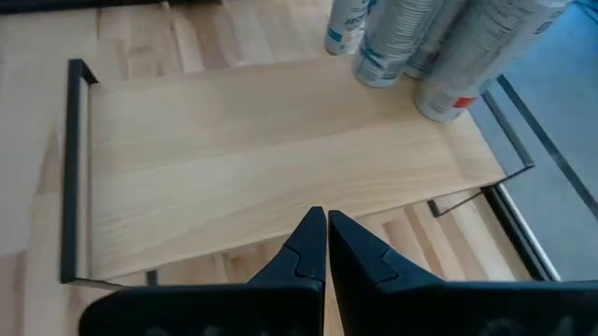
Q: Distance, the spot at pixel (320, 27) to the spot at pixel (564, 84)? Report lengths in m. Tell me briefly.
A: The distance from the spot at pixel (320, 27) to the spot at pixel (564, 84) is 2.063 metres.
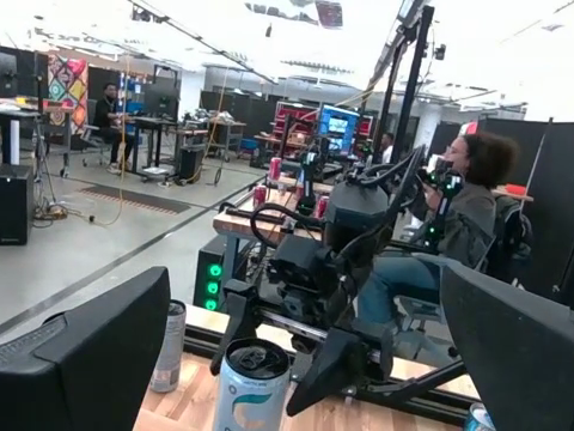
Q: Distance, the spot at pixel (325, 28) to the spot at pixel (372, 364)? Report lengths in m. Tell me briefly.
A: The distance from the spot at pixel (325, 28) to the spot at pixel (372, 364) is 5.767 metres.
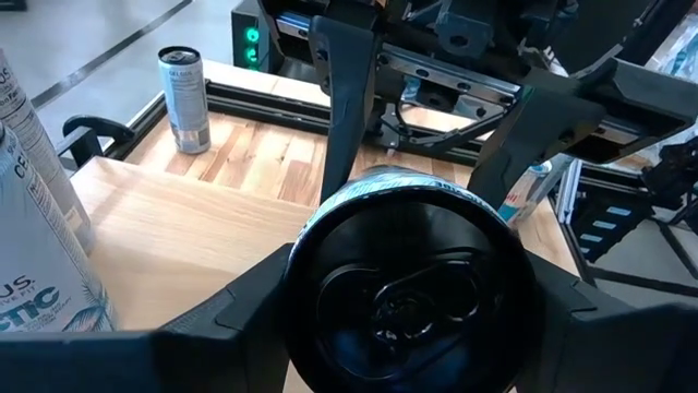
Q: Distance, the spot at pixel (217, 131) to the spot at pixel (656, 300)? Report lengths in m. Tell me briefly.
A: The distance from the spot at pixel (217, 131) to the spot at pixel (656, 300) is 2.085 metres.
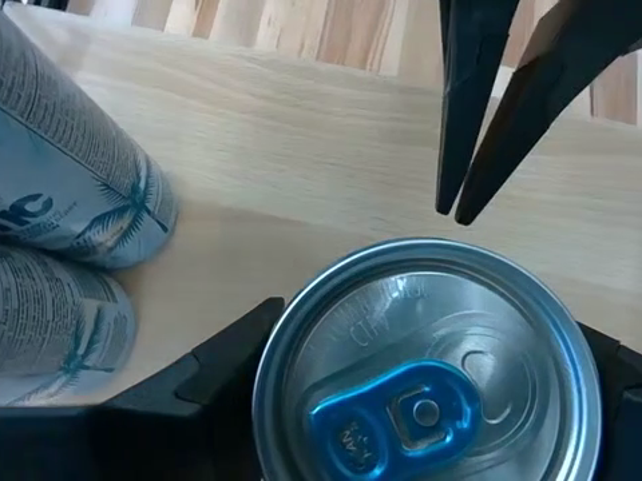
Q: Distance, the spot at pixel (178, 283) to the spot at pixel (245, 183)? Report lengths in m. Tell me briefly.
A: The distance from the spot at pixel (178, 283) to the spot at pixel (245, 183) is 0.059 metres.
